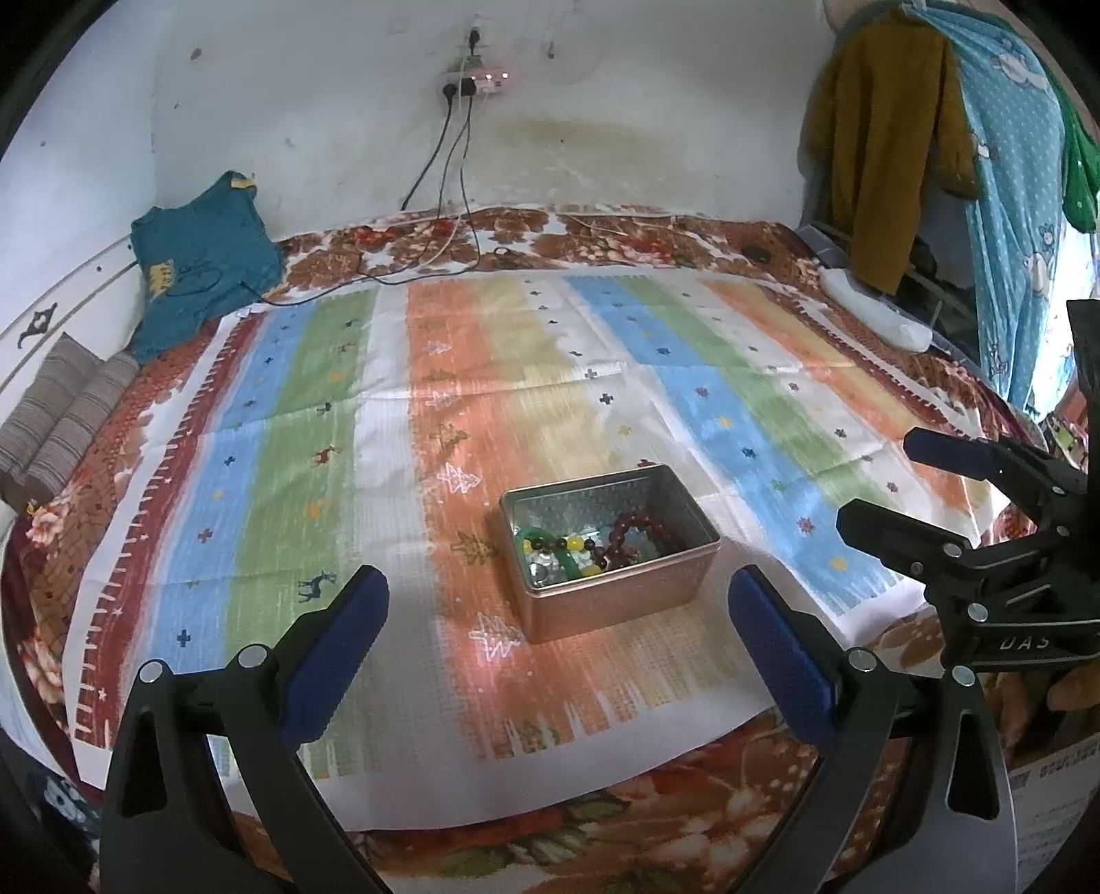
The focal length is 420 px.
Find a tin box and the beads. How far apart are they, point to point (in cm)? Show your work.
Tin box: pixel (612, 599), depth ≈ 26.9 cm
Beads: pixel (590, 544), depth ≈ 33.2 cm
Difference in the image plane ≈ 2.7 cm
Depth difference = 33.2 - 26.9 = 6.3 cm
Straight-line distance = √(difference in the image plane² + depth difference²) = √(2.7² + 6.3²) = 6.9 cm
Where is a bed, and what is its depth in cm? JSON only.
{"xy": [757, 386], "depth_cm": 57.9}
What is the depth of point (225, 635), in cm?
23.4
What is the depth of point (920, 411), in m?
0.592
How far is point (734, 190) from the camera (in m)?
1.106
